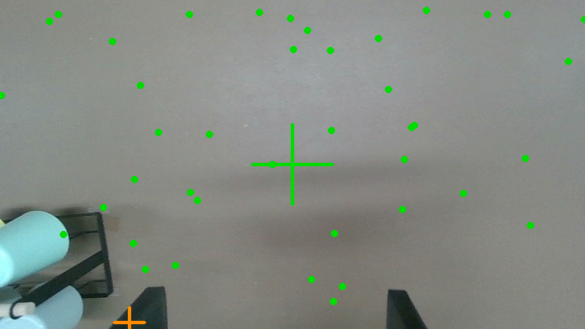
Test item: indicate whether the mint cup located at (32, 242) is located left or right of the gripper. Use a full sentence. To bring the tool in line with the mint cup located at (32, 242), nudge it left.
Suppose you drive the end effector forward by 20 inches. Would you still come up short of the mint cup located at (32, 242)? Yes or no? no
